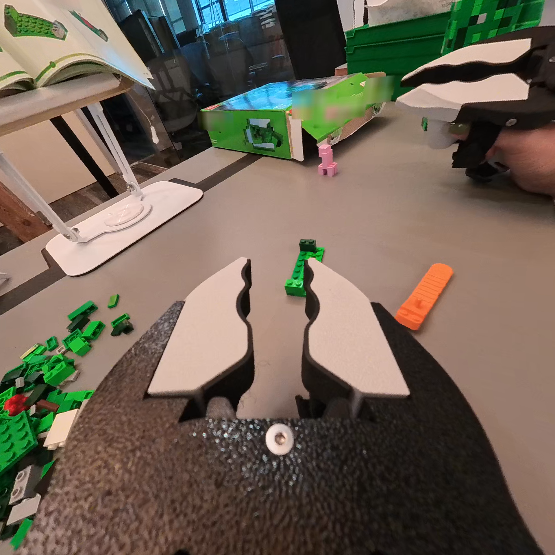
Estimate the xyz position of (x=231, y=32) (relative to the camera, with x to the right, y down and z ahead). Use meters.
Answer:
(-0.626, -3.321, 3.160)

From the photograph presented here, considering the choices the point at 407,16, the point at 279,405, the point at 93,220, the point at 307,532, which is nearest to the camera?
the point at 307,532

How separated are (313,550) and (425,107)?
0.28m

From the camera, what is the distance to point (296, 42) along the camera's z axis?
107.8 centimetres

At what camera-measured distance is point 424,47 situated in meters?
0.43

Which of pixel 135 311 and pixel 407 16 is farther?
pixel 407 16

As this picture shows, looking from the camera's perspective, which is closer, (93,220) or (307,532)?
(307,532)

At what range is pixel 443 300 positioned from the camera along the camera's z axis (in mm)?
179

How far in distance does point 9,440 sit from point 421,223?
1.229ft

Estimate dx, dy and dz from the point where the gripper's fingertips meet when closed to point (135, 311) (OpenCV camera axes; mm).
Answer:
(-145, 43, 93)

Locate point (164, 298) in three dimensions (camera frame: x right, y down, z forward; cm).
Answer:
(-11.7, 2.1, 24.1)

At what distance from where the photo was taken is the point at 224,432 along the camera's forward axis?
5.0cm

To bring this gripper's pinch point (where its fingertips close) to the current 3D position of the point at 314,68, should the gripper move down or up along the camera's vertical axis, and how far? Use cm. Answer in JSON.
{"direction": "up", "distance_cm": 103.2}

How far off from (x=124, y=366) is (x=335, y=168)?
362mm

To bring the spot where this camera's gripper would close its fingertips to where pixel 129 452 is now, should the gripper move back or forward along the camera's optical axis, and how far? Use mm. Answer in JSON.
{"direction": "back", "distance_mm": 93}

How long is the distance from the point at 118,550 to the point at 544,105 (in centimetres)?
30.5

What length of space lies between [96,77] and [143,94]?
3.52 metres

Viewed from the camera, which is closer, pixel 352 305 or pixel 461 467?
pixel 461 467

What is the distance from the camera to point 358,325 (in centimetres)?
8.3

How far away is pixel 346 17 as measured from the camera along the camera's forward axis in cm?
310.9

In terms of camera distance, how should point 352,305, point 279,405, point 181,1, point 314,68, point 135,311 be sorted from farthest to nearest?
point 181,1, point 314,68, point 135,311, point 279,405, point 352,305

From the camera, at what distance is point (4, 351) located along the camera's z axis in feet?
0.76

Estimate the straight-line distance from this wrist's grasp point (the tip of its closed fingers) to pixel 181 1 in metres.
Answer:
5.98

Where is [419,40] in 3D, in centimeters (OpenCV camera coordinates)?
(26.2, -43.7, 42.9)

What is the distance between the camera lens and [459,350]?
15.3 cm

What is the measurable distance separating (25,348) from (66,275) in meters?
0.11

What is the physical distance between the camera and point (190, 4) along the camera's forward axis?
3.81 m
